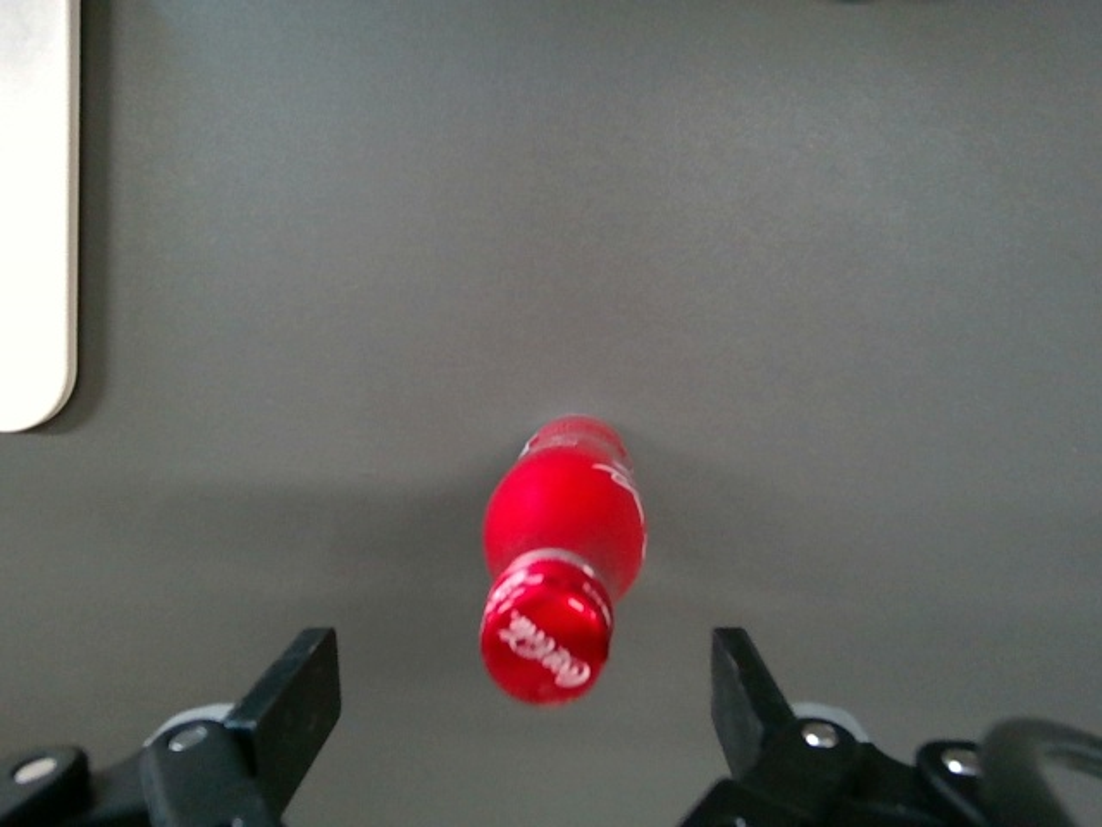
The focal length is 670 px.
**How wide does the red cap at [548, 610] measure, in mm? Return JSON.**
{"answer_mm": 25}

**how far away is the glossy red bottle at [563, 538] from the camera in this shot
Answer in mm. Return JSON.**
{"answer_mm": 150}

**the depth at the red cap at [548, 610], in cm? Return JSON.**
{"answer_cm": 12.7}

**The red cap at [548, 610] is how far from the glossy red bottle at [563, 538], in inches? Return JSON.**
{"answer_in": 1.0}

